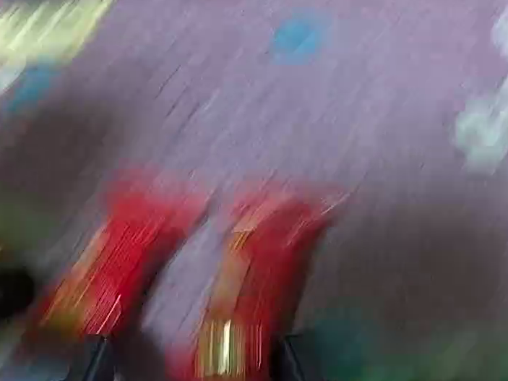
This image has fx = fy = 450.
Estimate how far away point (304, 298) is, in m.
0.129
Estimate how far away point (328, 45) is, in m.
0.171
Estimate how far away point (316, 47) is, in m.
0.172
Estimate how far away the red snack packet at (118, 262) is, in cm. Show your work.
True size ≈ 2.3 cm
Opposite edges: (89, 243), (150, 282)
Apparent size = √((150 − 89)² + (282 − 243)²) = 72 px
Depth = focal length × true size ÷ apparent size = 450 × 2.3 ÷ 72 = 14.4 cm
